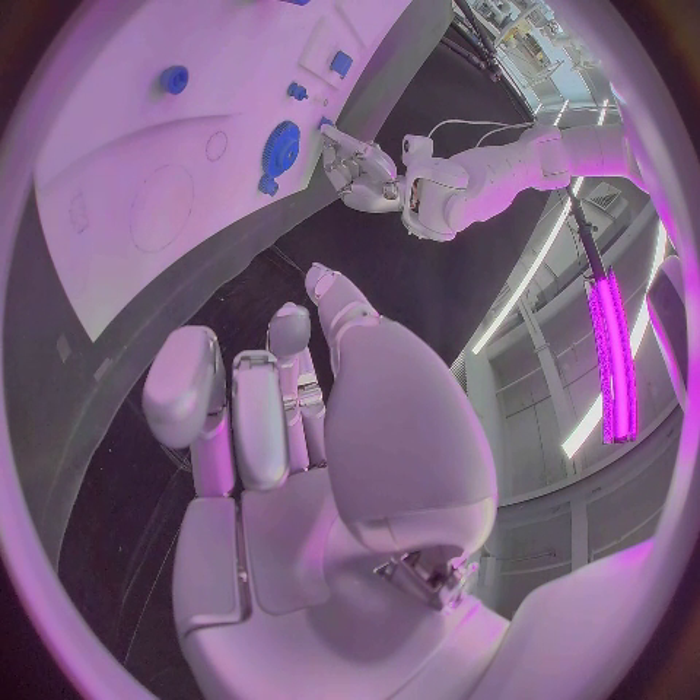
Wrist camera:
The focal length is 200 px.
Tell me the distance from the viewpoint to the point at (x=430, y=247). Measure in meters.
Somewhere near 0.855 m.
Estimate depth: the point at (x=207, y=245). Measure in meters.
Estimated at 0.207 m.
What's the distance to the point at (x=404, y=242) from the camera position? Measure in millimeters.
866 mm, roughly.
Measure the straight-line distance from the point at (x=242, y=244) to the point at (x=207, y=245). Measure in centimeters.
Approximately 8.1 cm.
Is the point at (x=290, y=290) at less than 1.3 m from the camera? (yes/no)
Yes.
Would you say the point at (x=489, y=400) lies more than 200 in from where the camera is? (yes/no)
No.
